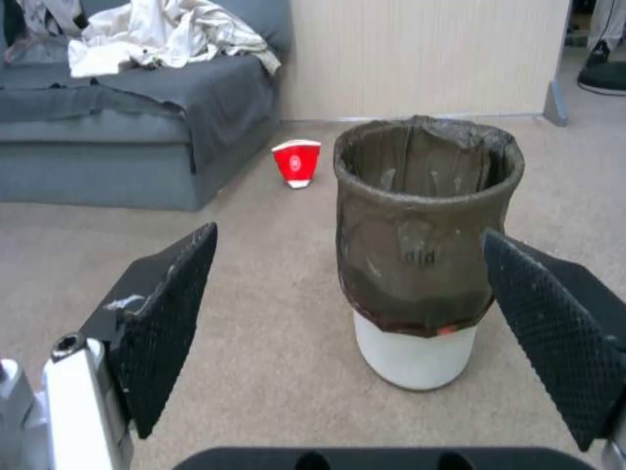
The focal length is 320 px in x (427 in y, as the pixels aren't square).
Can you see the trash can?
Yes
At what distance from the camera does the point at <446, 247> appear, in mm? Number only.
377
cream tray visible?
No
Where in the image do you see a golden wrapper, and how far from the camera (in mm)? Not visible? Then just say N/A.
N/A
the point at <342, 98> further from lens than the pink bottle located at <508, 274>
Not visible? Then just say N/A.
N/A
